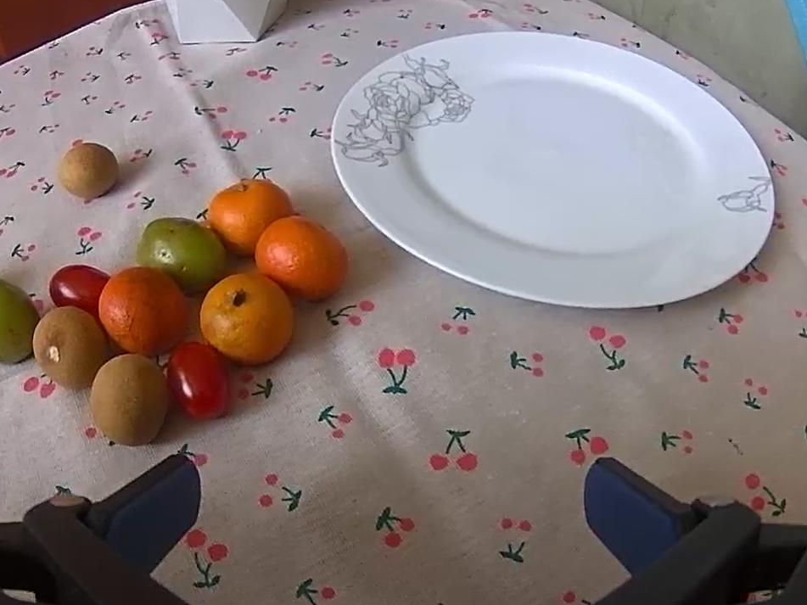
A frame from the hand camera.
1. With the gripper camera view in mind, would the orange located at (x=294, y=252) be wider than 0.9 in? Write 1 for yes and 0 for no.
1
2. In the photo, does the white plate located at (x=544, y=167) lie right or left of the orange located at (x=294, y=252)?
Right
